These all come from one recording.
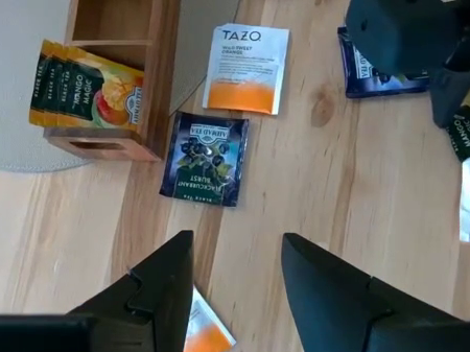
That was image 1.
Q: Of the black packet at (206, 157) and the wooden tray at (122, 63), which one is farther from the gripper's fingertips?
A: The wooden tray
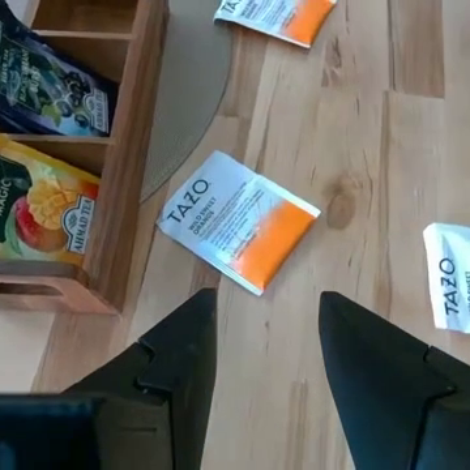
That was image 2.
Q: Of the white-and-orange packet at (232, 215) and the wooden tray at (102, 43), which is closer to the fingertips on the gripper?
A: The white-and-orange packet
